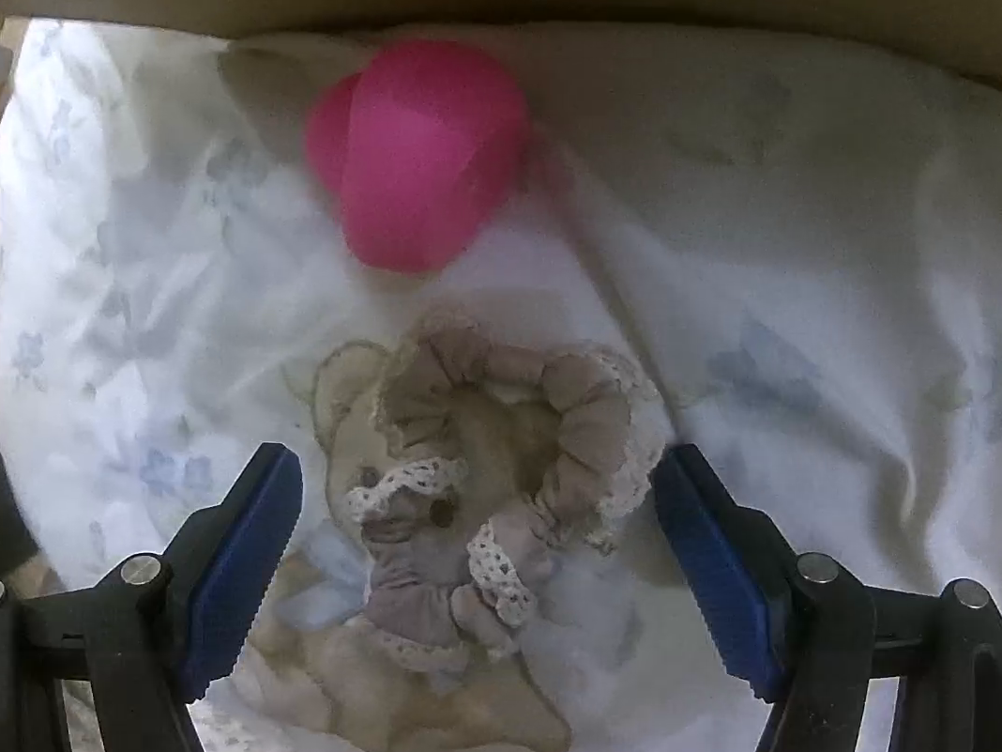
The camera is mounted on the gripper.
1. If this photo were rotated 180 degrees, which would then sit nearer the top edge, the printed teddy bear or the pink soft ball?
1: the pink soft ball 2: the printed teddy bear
2: the printed teddy bear
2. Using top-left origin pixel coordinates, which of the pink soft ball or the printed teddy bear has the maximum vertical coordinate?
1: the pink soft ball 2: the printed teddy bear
2: the printed teddy bear
